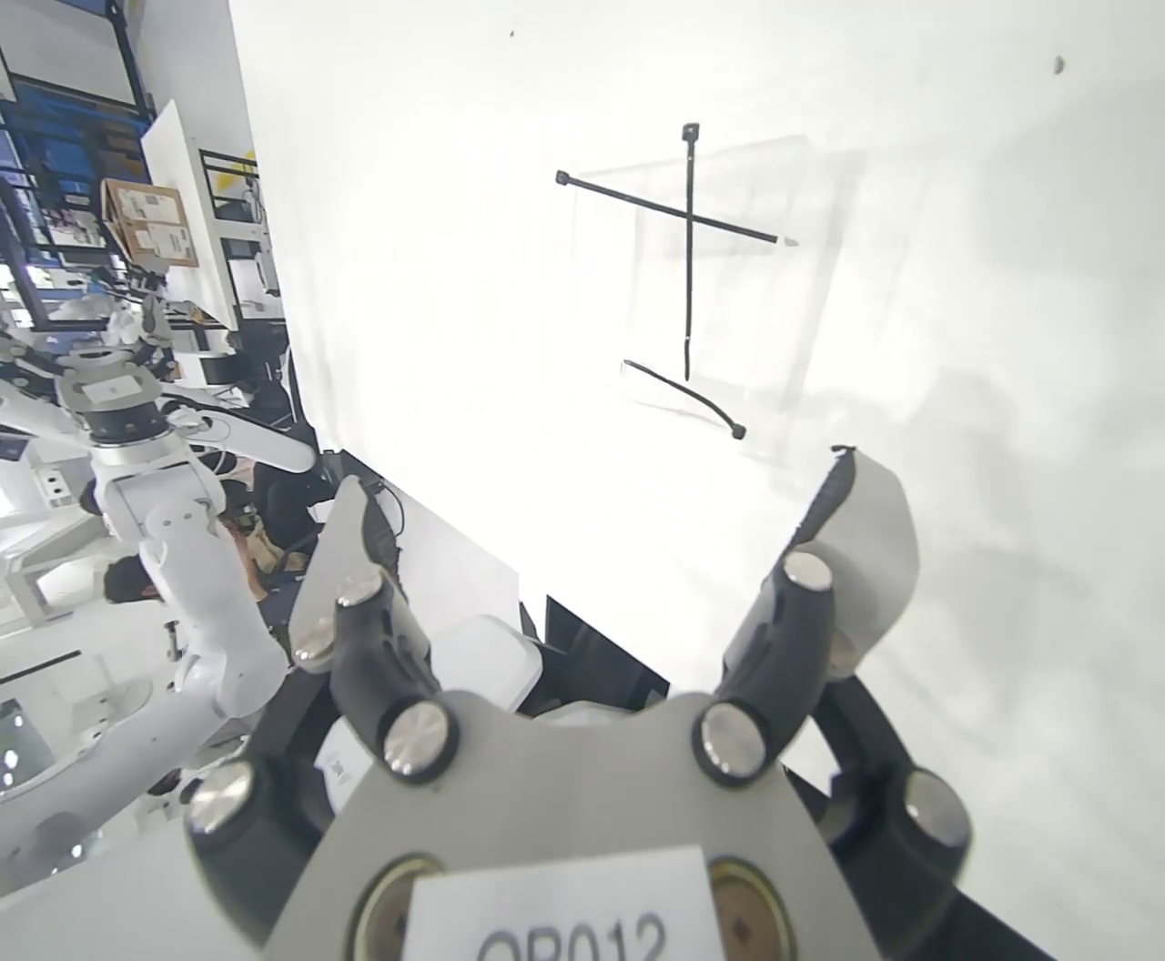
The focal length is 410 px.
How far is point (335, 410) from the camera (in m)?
0.576
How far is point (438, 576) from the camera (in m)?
2.266
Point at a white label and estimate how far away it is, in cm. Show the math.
Location: (644, 905)
Endpoints: (410, 903), (712, 903)
Span in the image = 712 − 410 = 302 px
True span ≈ 3.2 cm
Distance = focal length × true span ÷ span in the image = 410 × 3.2 ÷ 302 = 4.3 cm
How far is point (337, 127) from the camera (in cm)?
38.2
